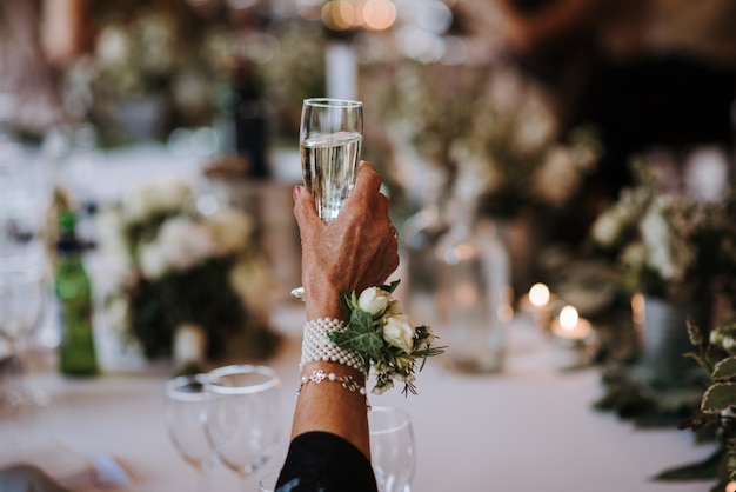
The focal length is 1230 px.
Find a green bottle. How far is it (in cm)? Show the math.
Pixel: (73, 304)
Edges: (66, 212), (80, 374)
Apparent span = √((80 - 66)² + (374 - 212)²) = 163 px
True span ≈ 23.4 cm
Distance from the camera = focal length · true span / apparent span = 1230 · 23.4 / 163 = 176.6 cm
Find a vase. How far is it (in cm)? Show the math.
Pixel: (473, 293)
Edges: (468, 204), (477, 372)
Apparent span = √((477 - 468)² + (372 - 204)²) = 168 px
True span ≈ 24.3 cm
Distance from the camera = focal length · true span / apparent span = 1230 · 24.3 / 168 = 177.9 cm
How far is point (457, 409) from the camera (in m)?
1.614
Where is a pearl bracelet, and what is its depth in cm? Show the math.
Pixel: (334, 379)
Edges: (301, 377), (365, 387)
Apparent span = √((365 - 301)² + (387 - 377)²) = 65 px
True span ≈ 5.8 cm
Distance from the camera = focal length · true span / apparent span = 1230 · 5.8 / 65 = 109.8 cm
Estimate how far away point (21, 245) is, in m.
2.342
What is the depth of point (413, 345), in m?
1.107
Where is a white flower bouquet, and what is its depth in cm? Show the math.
Pixel: (187, 271)
Edges: (114, 205), (269, 353)
Apparent span = √((269 - 114)² + (353 - 205)²) = 214 px
True span ≈ 31.0 cm
Distance from the camera = focal length · true span / apparent span = 1230 · 31.0 / 214 = 178.2 cm
